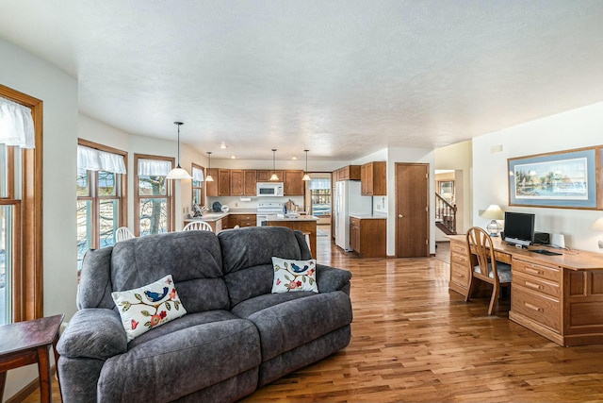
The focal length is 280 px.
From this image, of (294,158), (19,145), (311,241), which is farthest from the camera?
(294,158)

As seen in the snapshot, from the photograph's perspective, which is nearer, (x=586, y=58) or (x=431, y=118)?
(x=586, y=58)

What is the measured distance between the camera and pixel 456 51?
2.12 metres

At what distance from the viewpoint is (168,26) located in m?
1.81

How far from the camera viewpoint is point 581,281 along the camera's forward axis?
107 inches

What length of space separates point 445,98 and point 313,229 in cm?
343

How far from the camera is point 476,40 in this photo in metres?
1.96

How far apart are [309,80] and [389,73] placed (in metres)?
0.72

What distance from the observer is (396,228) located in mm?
6367

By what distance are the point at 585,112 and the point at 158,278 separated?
4.92 metres

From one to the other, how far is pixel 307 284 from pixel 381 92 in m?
2.11

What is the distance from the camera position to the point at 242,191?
26.7 feet

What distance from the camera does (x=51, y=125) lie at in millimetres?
2334

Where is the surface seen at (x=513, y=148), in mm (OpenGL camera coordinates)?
(3203, 795, -4270)

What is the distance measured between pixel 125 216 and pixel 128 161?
3.09 feet

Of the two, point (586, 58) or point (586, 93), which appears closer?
point (586, 58)

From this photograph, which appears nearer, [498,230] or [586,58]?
[586,58]

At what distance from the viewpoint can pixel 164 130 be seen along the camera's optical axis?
15.2 ft

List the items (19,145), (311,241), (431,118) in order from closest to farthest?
1. (19,145)
2. (431,118)
3. (311,241)

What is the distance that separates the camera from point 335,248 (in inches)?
301

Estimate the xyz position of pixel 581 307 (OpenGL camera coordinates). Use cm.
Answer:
(271, -102, -273)

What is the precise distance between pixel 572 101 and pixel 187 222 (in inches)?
241

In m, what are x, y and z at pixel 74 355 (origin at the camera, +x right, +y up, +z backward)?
(-1.26, -0.86, -1.58)
